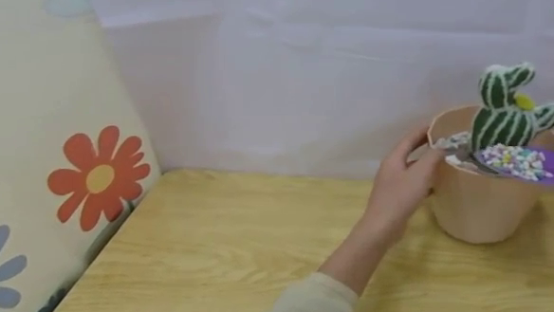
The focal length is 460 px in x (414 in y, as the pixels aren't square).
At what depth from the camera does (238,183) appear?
756 mm

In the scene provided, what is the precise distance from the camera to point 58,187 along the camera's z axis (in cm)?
63.3

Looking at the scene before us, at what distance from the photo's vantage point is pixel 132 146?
2.337ft

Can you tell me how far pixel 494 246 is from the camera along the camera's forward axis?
1.919ft

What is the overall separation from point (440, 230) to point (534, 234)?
134 millimetres

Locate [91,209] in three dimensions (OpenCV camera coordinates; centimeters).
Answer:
(-21.9, 7.3, 68.3)

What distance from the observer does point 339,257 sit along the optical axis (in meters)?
0.444

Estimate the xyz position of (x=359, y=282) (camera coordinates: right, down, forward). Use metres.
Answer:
(0.076, 0.133, 0.441)

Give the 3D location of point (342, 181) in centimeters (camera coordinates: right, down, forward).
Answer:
(9.7, 4.3, 71.9)

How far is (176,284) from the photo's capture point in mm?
604

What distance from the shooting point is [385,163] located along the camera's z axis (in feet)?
1.673

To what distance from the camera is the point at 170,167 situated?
0.780 metres

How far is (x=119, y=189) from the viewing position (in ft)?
2.358
